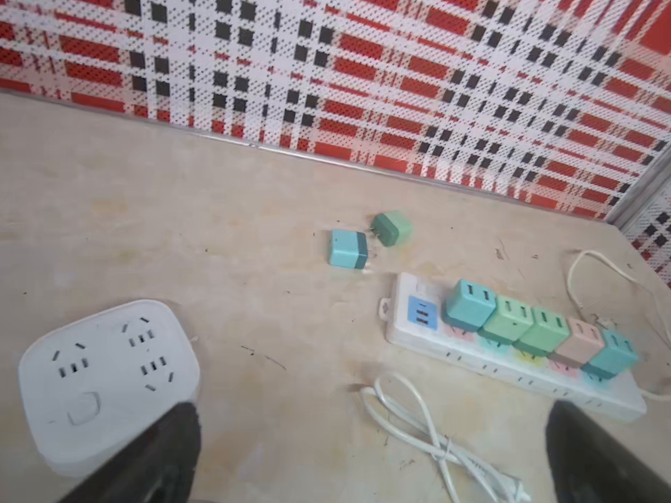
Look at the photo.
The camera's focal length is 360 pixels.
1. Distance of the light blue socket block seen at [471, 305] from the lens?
36.4 centimetres
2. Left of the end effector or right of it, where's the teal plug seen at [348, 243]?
Left
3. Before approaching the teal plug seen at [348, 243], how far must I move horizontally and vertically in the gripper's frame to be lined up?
Left: 2.4 centimetres, down: 13.0 centimetres
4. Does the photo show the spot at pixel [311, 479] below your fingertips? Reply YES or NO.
YES
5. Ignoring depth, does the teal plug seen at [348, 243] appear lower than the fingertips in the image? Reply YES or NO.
NO
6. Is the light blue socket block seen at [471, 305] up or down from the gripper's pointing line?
Down
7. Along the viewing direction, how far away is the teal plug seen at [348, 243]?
43.5 centimetres
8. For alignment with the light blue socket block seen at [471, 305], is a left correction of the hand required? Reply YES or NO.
NO
